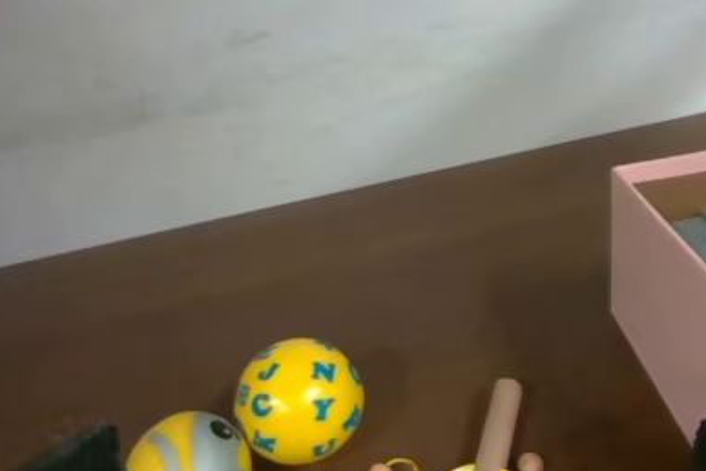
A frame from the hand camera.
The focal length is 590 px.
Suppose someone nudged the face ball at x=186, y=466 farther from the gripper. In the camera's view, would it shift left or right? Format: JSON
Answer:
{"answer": "left"}
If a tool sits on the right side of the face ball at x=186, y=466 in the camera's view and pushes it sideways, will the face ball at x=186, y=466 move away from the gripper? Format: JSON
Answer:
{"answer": "yes"}
